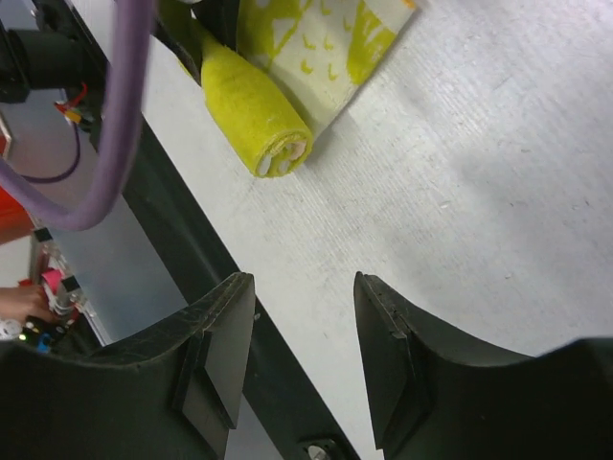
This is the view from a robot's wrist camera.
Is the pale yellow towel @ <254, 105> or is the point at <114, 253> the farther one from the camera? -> point at <114, 253>
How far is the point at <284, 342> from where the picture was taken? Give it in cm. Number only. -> 36.9
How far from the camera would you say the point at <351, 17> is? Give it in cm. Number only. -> 22.3
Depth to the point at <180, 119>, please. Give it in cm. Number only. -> 36.3
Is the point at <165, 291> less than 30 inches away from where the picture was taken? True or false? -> true
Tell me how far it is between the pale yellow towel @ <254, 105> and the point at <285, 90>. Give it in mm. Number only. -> 43
